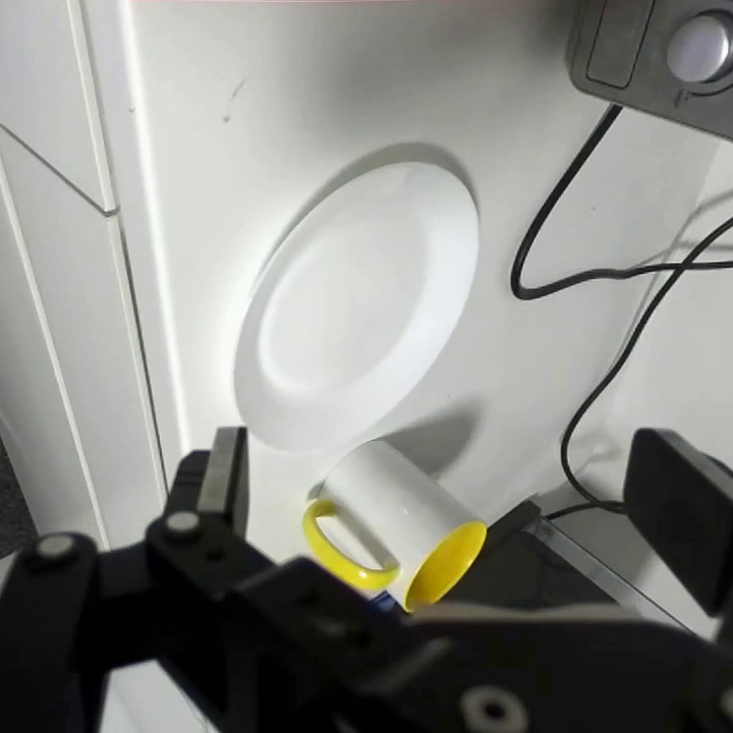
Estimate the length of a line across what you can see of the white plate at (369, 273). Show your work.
Real size: about 19.1 cm
Edge pixels: (261, 439), (448, 172)
Apparent size = sqrt((448 - 261)^2 + (439 - 172)^2) = 326 px
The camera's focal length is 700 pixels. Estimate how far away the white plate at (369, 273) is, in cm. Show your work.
Depth = focal length * real size / apparent size = 700 * 19.1 / 326 = 41.0 cm
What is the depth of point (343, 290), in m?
0.401
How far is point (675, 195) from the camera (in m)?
0.632
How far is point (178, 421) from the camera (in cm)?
38.3
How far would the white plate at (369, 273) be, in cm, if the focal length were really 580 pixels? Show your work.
Depth = focal length * real size / apparent size = 580 * 19.1 / 326 = 34.0 cm
